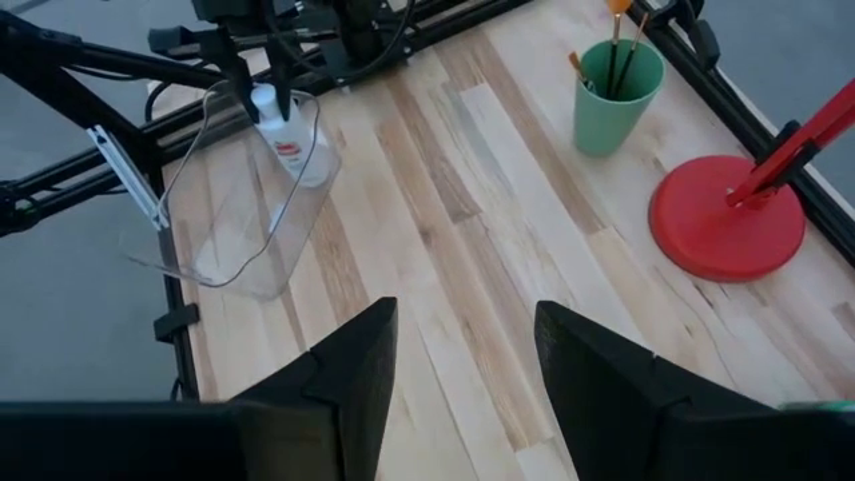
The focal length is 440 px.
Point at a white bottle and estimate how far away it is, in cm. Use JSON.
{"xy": [286, 134], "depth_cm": 49.8}
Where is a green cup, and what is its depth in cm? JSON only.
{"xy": [604, 118], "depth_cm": 46.3}
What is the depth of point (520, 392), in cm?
46.3
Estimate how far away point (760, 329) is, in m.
0.448
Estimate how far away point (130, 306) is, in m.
1.605
